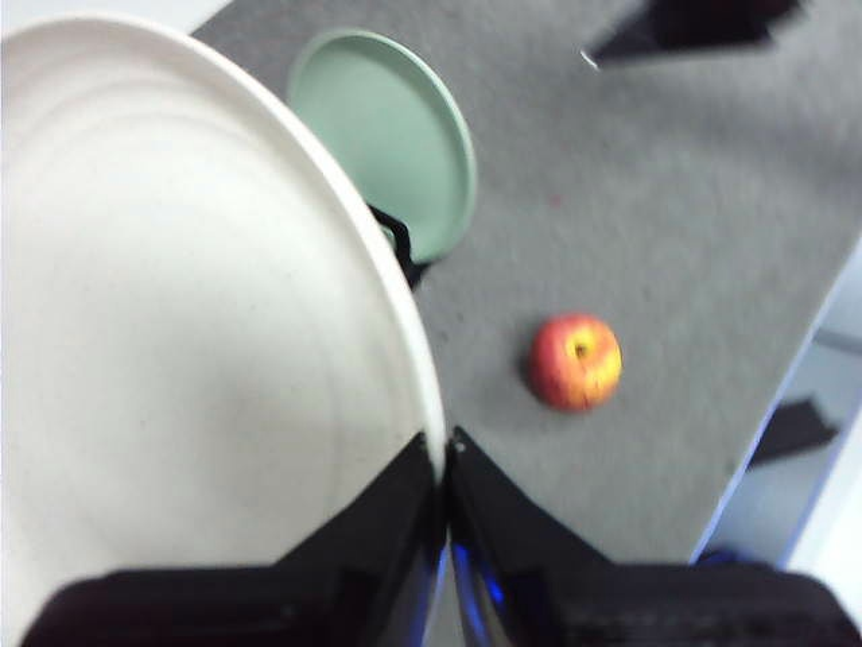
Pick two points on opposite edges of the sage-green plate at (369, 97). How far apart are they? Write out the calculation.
True size ~ 19.2 cm
Edge pixels: (319, 36), (468, 222)
Size in pixels = sqrt((468 - 319)**2 + (222 - 36)**2) = 238 px
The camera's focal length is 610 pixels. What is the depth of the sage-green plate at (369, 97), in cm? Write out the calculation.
Distance from the camera = focal length * true size / size in pixels = 610 * 19.2 / 238 = 49.2 cm
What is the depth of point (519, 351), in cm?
52.7
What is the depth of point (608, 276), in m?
0.553
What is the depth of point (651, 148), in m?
0.618
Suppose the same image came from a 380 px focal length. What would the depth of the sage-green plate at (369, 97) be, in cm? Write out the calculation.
Distance from the camera = focal length * true size / size in pixels = 380 * 19.2 / 238 = 30.7 cm
